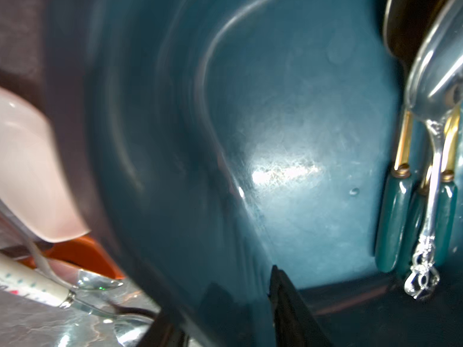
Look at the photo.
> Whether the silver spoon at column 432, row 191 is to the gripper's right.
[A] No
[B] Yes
B
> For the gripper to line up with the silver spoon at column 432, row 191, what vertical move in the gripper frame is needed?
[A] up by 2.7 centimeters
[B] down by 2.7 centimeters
A
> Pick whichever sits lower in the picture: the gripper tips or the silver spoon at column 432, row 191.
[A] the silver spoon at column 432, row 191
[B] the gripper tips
B
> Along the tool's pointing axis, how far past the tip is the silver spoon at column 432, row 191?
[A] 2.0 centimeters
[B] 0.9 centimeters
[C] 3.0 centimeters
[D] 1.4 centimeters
C
